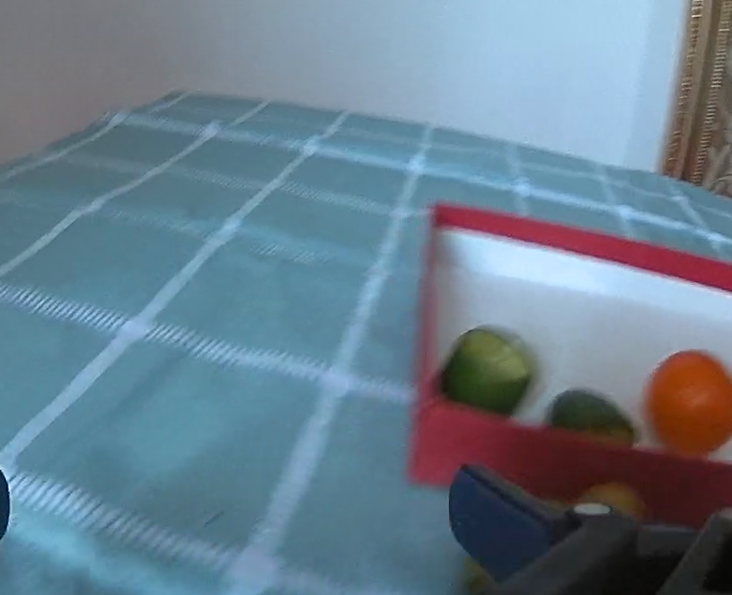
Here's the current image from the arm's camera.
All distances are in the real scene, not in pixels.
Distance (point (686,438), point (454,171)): 36.6cm
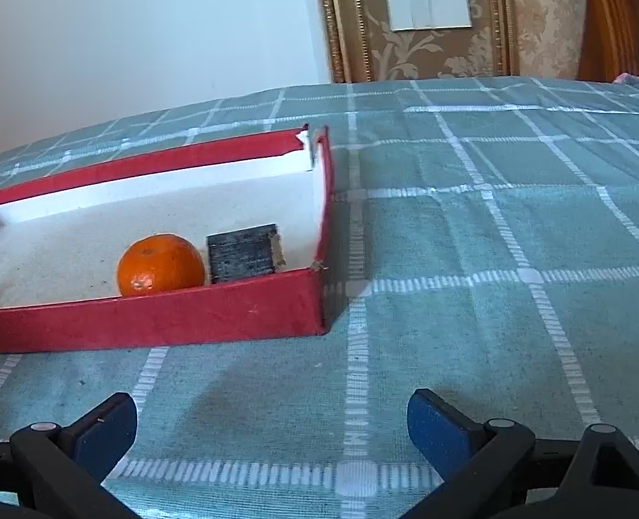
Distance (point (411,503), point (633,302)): 15.4cm
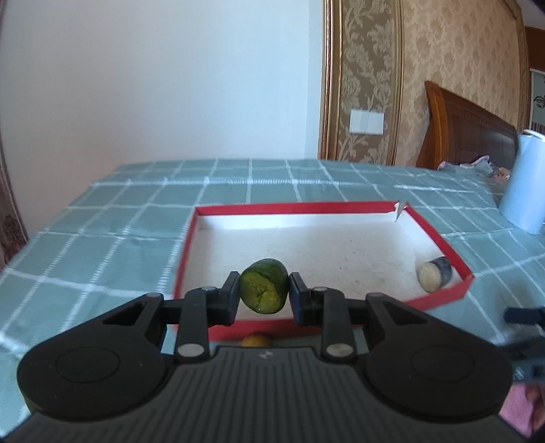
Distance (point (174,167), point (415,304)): 59.7cm
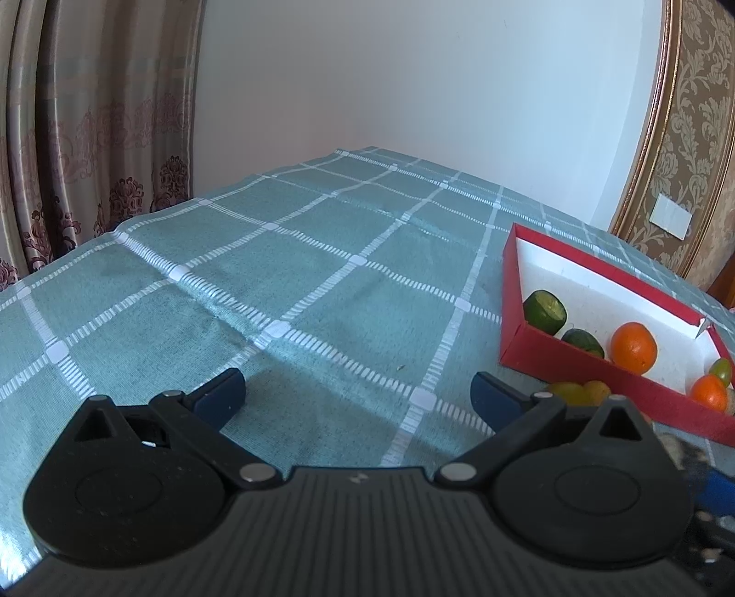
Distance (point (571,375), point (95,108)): 87.2cm
